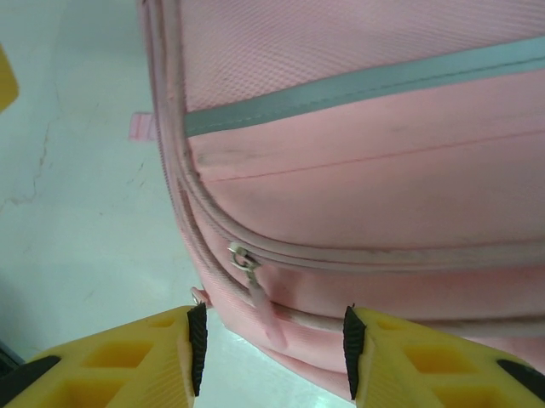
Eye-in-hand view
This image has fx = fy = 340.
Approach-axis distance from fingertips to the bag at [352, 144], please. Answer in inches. 1.8 inches
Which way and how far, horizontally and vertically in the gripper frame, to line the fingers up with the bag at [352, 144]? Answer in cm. 2.7 centimetres right, 3.9 centimetres up
